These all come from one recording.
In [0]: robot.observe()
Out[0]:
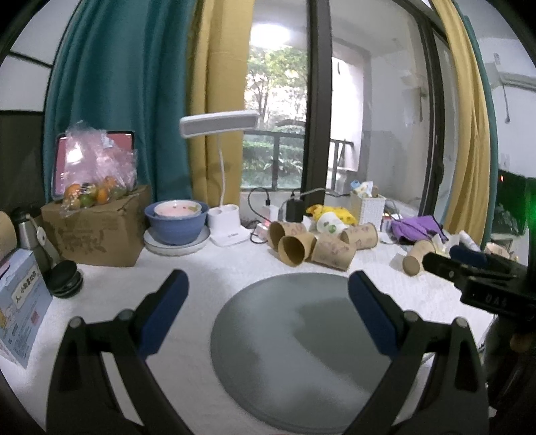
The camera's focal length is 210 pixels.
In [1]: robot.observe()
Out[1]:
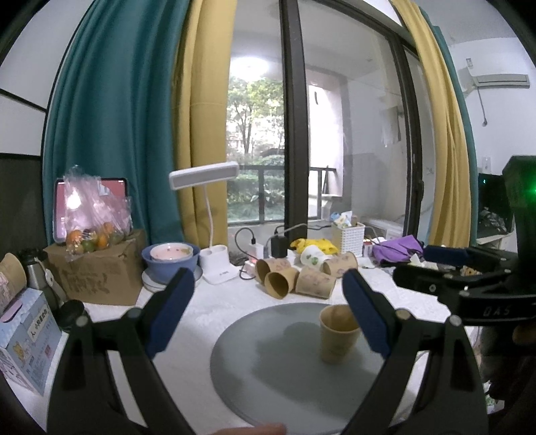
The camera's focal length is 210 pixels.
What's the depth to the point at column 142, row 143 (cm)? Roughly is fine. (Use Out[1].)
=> About 50 centimetres
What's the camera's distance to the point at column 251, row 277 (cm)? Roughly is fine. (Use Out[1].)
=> About 56 centimetres
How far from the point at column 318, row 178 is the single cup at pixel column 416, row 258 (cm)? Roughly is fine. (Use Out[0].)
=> About 43 centimetres
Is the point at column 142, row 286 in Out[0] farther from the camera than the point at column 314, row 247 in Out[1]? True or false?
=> False
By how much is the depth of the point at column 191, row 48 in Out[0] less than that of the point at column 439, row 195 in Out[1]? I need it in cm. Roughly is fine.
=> 52 centimetres
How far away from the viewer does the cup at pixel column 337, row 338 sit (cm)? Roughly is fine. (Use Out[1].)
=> About 23 centimetres
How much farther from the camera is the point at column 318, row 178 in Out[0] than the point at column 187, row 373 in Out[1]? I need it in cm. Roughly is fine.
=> 47 centimetres
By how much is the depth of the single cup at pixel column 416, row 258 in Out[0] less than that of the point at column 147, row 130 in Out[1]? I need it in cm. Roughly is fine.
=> 11 centimetres
